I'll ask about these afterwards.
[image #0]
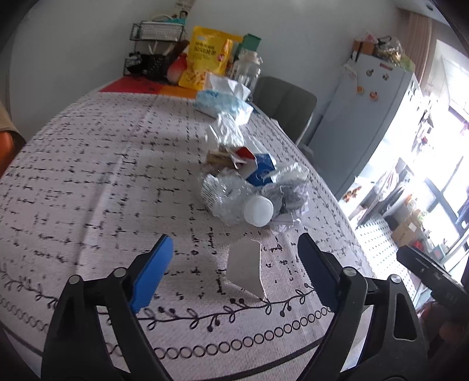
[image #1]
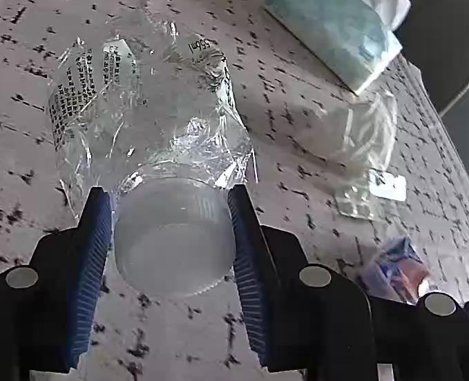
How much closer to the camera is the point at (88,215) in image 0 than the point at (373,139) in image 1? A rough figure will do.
14 cm
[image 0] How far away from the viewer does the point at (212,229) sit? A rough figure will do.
approx. 20 cm
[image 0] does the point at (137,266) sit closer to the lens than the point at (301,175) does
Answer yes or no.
yes
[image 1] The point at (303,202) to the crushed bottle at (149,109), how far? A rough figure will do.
approx. 16 cm
